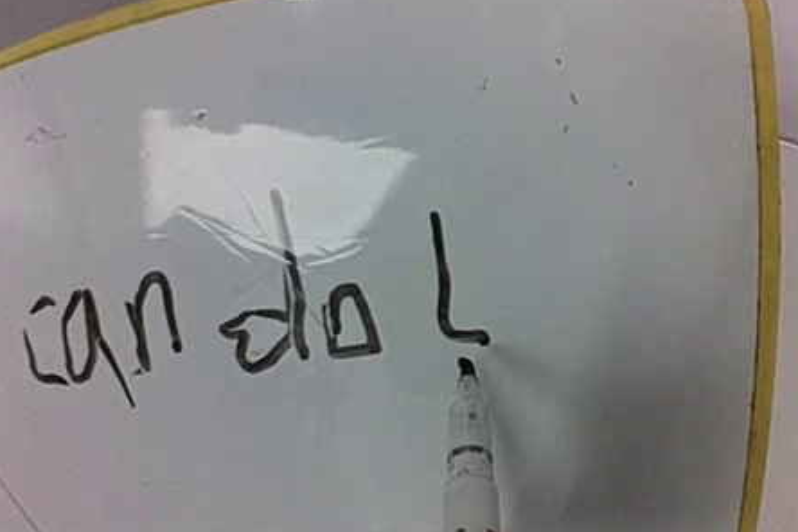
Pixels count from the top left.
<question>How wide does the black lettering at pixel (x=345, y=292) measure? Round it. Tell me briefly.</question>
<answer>The black lettering at pixel (x=345, y=292) measures 1 cm across.</answer>
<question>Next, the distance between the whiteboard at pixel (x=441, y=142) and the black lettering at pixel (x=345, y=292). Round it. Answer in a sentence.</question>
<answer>The vector from the whiteboard at pixel (x=441, y=142) to the black lettering at pixel (x=345, y=292) has a length of 4 cm.</answer>
